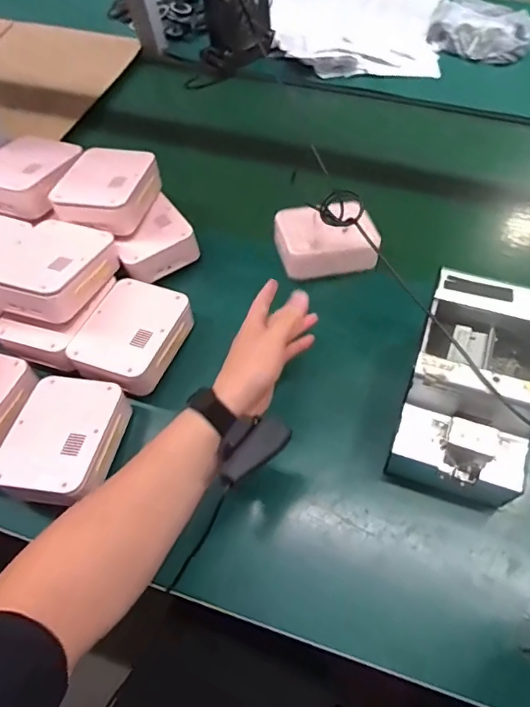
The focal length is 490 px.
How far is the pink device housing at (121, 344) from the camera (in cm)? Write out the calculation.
Endpoints: (157, 285), (99, 379)
Real size ≈ 13.3 cm
Apparent size = √((157 - 99)² + (379 - 285)²) = 110 px
Distance = focal length · real size / apparent size = 490 · 13.3 / 110 = 59.2 cm
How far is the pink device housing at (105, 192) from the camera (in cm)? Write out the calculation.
Endpoints: (50, 192), (159, 192)
Real size ≈ 14.3 cm
Apparent size = 159 - 50 = 109 px
Distance = focal length · real size / apparent size = 490 · 14.3 / 109 = 64.3 cm
